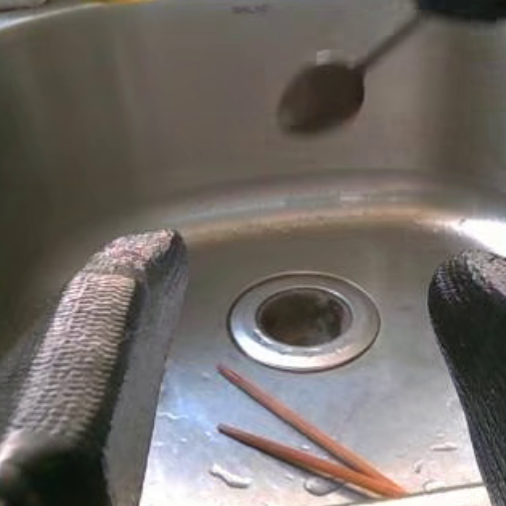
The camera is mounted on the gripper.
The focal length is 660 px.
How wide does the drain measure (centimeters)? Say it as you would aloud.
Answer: ten centimetres
